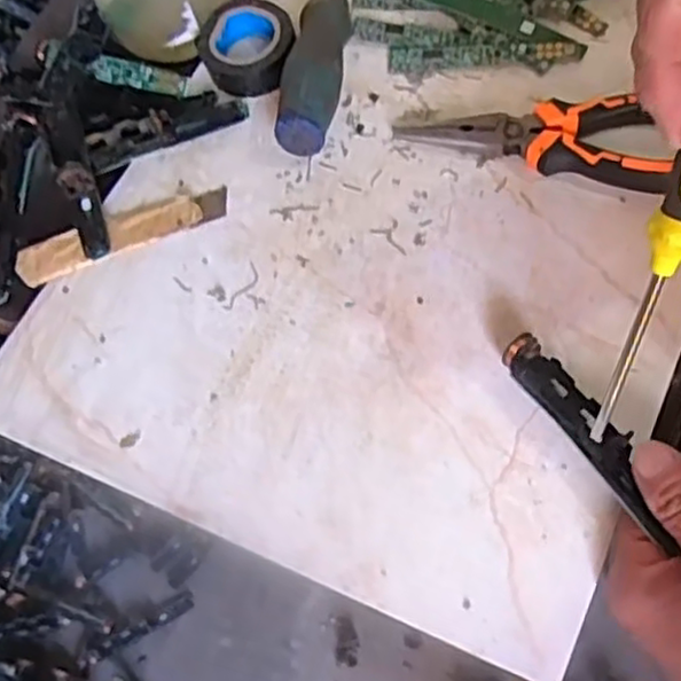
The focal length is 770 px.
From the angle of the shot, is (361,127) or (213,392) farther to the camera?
(361,127)

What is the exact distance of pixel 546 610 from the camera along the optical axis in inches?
11.37

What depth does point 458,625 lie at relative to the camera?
0.960ft

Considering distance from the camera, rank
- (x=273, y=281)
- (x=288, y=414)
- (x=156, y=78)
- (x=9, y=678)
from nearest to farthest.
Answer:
1. (x=288, y=414)
2. (x=273, y=281)
3. (x=156, y=78)
4. (x=9, y=678)

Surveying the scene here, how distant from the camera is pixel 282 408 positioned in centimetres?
34.9

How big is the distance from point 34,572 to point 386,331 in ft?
1.888

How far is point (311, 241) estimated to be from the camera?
1.278 ft

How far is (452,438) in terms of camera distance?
32.9cm

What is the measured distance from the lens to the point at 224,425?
13.75 inches

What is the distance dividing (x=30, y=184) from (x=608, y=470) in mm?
331

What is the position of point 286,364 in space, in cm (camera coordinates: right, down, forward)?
(-2.4, 1.1, 36.0)

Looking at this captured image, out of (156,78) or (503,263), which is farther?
(156,78)

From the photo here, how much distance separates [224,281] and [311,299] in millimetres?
45

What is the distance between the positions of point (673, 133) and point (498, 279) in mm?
136

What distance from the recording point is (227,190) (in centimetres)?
41.1

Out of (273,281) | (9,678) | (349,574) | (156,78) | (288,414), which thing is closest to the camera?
(349,574)

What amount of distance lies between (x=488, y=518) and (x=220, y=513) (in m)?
0.113

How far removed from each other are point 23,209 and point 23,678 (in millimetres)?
481

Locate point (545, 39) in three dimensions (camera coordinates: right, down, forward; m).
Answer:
(0.110, -0.159, 0.414)

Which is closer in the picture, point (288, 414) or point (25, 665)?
point (288, 414)

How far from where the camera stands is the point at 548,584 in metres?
0.293

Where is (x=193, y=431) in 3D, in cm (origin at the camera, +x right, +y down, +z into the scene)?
(-6.4, 4.1, 35.0)

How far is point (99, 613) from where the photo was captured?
76.0 cm
